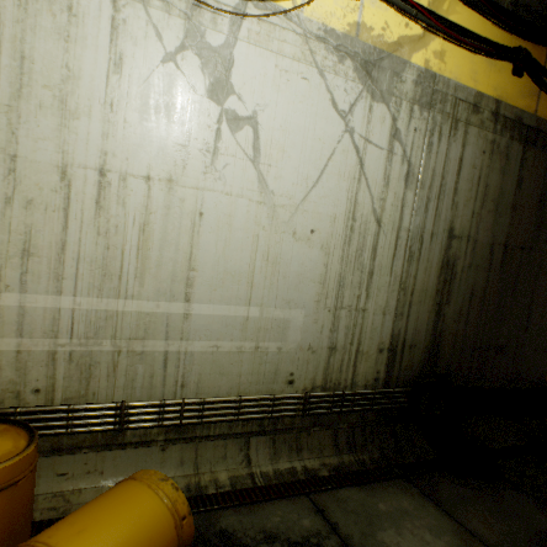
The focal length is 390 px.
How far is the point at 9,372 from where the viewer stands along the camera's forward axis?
146 inches

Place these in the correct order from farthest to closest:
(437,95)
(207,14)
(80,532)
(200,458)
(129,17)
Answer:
(437,95)
(200,458)
(207,14)
(129,17)
(80,532)

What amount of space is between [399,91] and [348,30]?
101cm

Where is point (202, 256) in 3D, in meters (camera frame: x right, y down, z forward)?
(-0.78, -0.17, 4.34)

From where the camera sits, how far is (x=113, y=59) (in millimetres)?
3763

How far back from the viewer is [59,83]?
11.8ft

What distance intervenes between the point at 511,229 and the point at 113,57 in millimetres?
6121

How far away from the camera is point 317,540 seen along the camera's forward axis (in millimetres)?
3826

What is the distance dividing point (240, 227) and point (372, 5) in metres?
3.13

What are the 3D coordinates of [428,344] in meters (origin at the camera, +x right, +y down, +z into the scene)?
(2.35, 1.09, 5.95)

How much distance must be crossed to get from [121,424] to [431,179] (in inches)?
198

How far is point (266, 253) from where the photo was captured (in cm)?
466

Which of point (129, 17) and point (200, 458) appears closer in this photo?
point (129, 17)

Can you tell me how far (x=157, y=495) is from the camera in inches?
120

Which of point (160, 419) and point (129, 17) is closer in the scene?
point (129, 17)

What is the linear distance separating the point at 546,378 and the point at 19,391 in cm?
844

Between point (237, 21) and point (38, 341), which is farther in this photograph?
point (237, 21)

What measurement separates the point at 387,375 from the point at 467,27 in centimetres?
495

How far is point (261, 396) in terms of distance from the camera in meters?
4.85

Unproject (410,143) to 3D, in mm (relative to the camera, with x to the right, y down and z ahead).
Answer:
(1845, -1732, 5321)

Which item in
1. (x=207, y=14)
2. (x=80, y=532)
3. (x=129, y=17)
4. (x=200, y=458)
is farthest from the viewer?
(x=200, y=458)

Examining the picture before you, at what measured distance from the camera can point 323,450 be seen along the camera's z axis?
5.26 m

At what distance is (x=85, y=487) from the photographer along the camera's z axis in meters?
3.99
